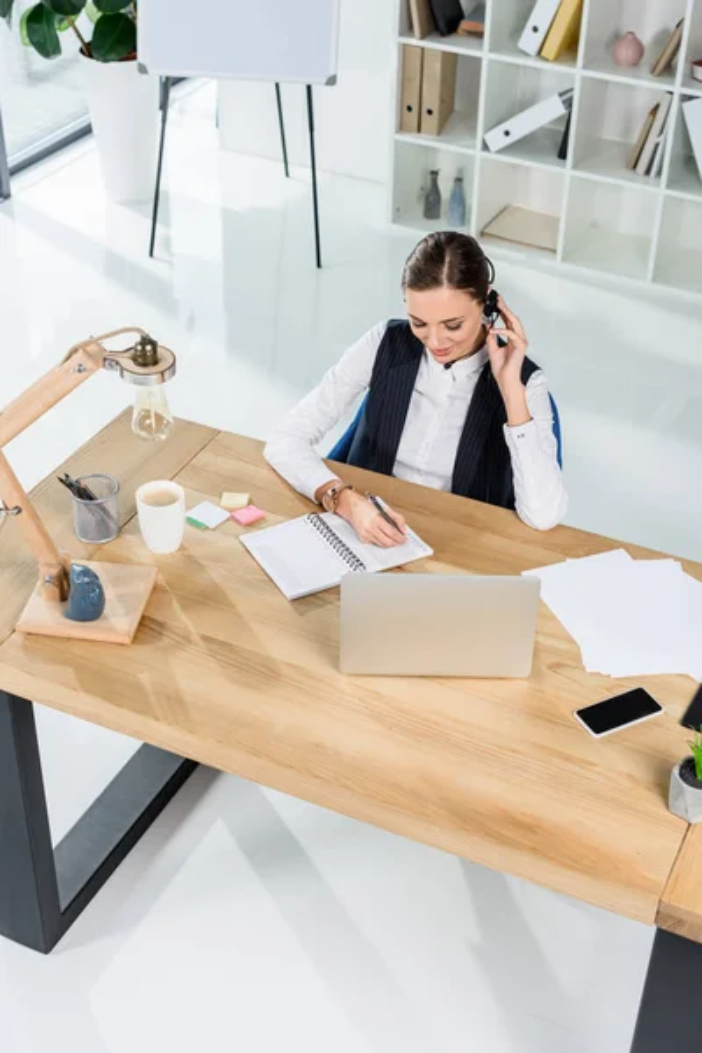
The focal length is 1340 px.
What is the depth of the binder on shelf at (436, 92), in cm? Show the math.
Opposite edges: (439, 50), (436, 136)
Real size ≈ 34.1 cm
Size in pixels = √((439 − 436)² + (136 − 50)²) = 86 px
Depth = focal length × real size / size in pixels = 1340 × 34.1 / 86 = 531.3 cm
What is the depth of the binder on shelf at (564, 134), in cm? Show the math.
Opposite edges: (569, 108), (563, 161)
Real size ≈ 20.7 cm
Size in pixels = √((569 − 563)² + (161 − 108)²) = 53 px
Depth = focal length × real size / size in pixels = 1340 × 20.7 / 53 = 523.4 cm
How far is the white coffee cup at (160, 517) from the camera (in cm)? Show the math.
Opposite edges: (158, 480), (164, 555)
Real size ≈ 13.8 cm
Size in pixels = √((164 − 158)² + (555 − 480)²) = 75 px
Depth = focal length × real size / size in pixels = 1340 × 13.8 / 75 = 246.6 cm
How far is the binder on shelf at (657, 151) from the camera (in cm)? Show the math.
Opposite edges: (666, 131), (651, 179)
Real size ≈ 19.2 cm
Size in pixels = √((666 − 651)² + (179 − 131)²) = 50 px
Depth = focal length × real size / size in pixels = 1340 × 19.2 / 50 = 514.6 cm
